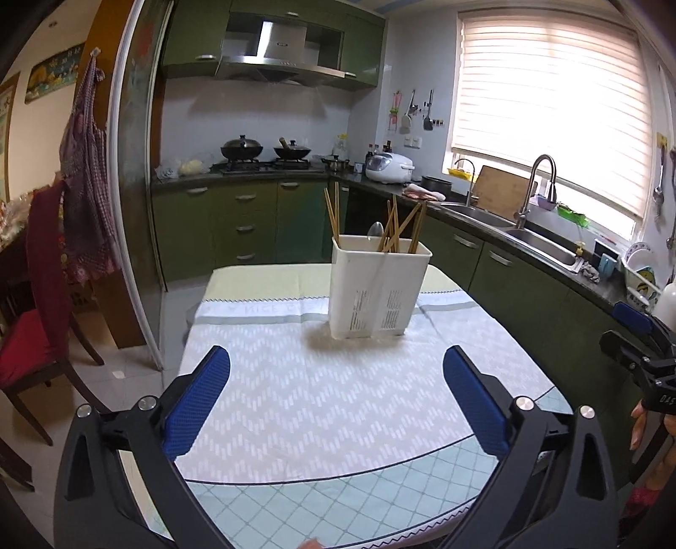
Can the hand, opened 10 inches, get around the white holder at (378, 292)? yes
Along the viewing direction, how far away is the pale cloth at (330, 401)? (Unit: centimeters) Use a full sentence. The pale cloth at (330, 401) lies at roughly 31.2 centimeters from the camera.
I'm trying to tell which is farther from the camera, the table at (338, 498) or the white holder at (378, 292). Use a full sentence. Given the table at (338, 498) and the white holder at (378, 292), the farther one from the lens is the white holder.
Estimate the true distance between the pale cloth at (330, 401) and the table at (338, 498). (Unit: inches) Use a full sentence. The segment joining the pale cloth at (330, 401) and the table at (338, 498) has a length of 5.3 inches.
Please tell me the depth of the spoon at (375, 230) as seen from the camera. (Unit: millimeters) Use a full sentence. The camera is separated from the spoon at (375, 230) by 403 millimeters.
